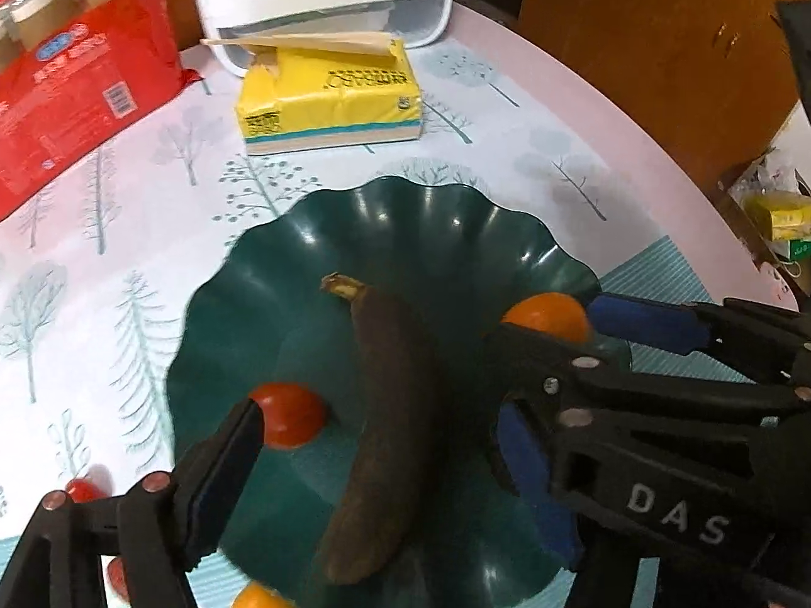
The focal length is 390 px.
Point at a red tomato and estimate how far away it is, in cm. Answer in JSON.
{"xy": [291, 414], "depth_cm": 16.1}
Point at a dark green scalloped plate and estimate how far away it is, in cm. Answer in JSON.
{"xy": [442, 232], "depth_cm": 22.3}
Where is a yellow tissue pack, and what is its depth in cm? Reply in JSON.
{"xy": [329, 100], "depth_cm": 23.7}
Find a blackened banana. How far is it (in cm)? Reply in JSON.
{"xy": [385, 433], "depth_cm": 15.0}
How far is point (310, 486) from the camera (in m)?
0.170
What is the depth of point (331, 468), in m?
0.174
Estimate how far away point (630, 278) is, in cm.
22.6
